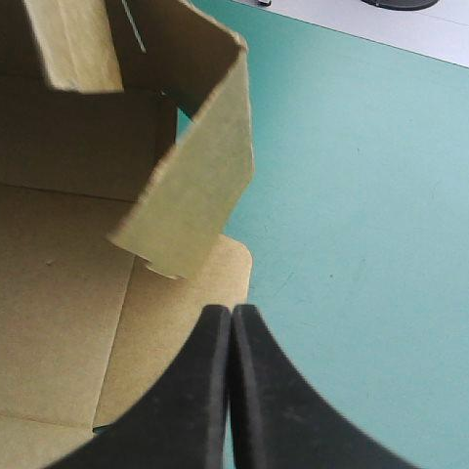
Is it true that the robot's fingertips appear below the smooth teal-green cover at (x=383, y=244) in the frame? yes
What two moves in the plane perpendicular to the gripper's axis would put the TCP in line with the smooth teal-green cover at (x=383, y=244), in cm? 14.9 cm right, then 12.0 cm down
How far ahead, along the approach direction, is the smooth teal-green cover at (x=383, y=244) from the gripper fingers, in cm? around 31.9 cm
